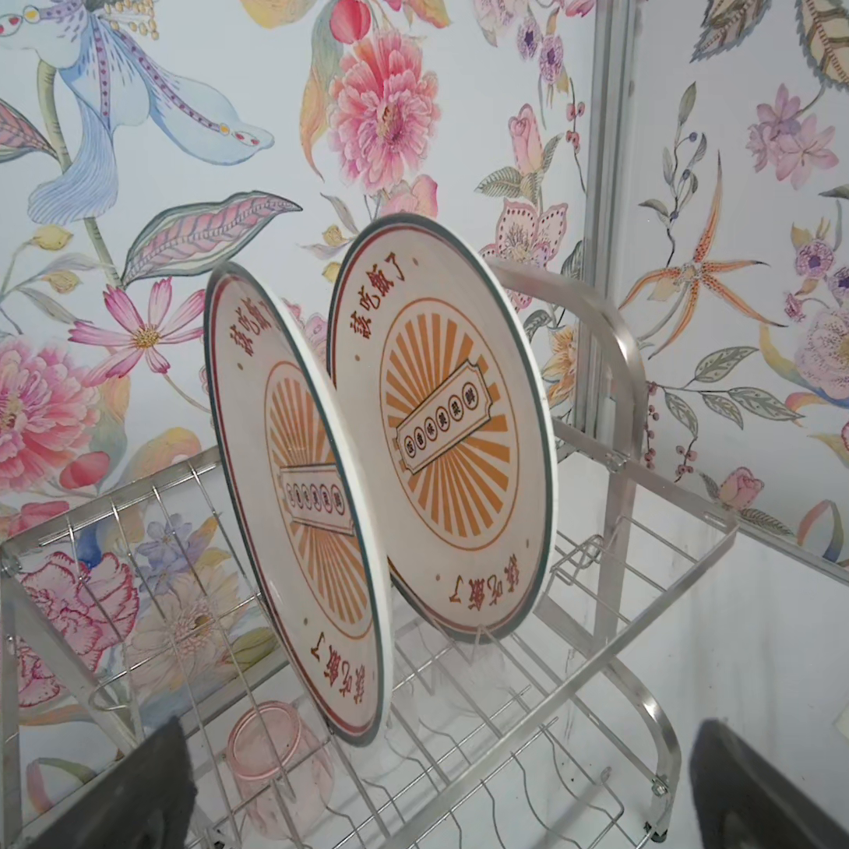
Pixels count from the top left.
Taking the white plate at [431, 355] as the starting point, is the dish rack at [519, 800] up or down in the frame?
down
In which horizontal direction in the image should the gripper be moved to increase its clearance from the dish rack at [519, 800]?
left
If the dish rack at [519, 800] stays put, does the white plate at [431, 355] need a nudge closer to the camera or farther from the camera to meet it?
farther
